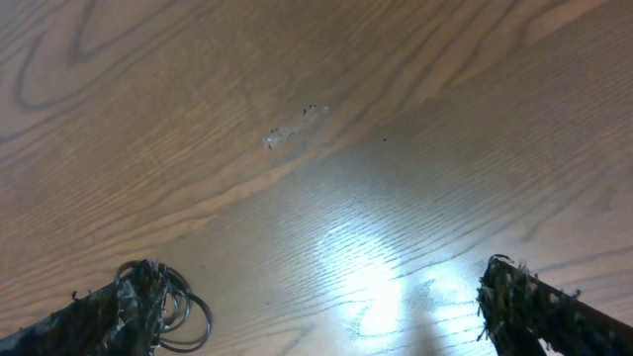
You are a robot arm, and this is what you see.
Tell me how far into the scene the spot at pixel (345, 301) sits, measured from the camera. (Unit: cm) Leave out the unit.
38.7
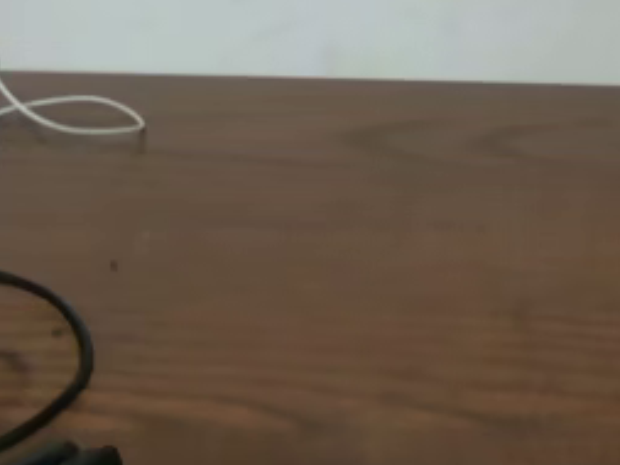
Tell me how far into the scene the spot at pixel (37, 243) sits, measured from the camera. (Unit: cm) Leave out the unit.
45.2
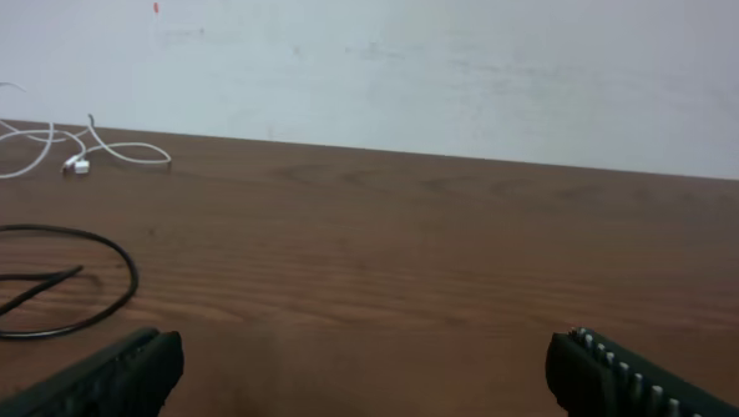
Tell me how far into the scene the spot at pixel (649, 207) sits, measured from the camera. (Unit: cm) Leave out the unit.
57.2
